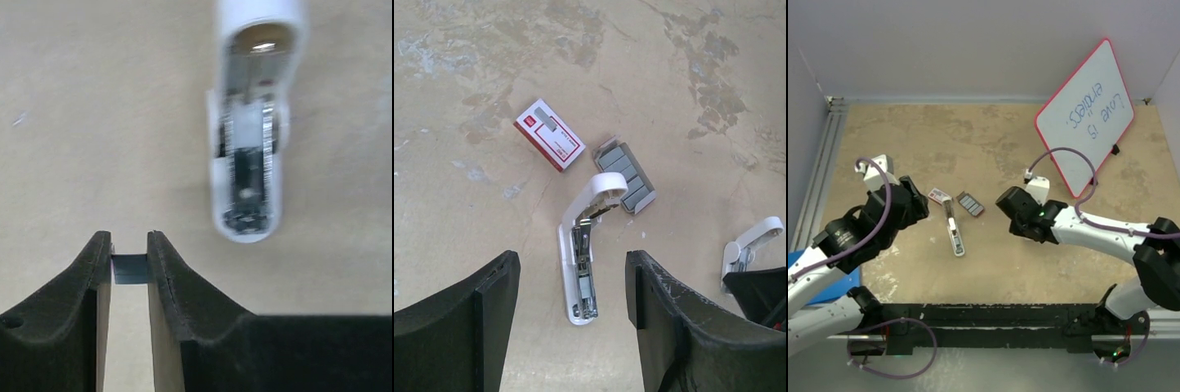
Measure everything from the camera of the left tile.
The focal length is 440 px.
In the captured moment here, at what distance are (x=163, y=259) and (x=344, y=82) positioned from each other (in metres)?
0.112

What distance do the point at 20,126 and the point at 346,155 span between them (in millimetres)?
139

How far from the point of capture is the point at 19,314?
0.249 feet

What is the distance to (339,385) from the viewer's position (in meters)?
0.033

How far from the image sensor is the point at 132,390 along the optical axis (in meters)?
0.223

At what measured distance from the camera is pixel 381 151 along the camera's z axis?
18.8cm

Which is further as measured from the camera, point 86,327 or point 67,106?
point 67,106

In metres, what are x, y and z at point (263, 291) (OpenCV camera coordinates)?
(0.030, 0.043, 0.206)

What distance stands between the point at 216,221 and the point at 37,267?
0.293ft

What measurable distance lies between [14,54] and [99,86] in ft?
0.128

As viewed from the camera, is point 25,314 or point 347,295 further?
point 347,295

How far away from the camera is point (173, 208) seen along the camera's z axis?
0.195 meters

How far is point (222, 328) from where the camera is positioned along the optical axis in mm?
74

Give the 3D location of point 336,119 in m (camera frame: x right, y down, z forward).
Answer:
(0.056, -0.031, 0.185)

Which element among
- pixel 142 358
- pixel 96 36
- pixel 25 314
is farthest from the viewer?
pixel 142 358

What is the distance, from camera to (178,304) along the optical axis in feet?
0.282

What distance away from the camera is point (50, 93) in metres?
0.181

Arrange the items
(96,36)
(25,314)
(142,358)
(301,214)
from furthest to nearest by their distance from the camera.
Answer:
(142,358), (301,214), (96,36), (25,314)

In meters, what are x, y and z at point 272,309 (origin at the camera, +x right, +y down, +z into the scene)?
(0.034, 0.053, 0.209)

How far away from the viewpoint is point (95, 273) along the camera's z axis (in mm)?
102

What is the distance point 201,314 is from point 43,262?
0.473 feet

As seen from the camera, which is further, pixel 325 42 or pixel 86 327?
pixel 325 42

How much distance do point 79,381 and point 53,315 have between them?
0.012 m
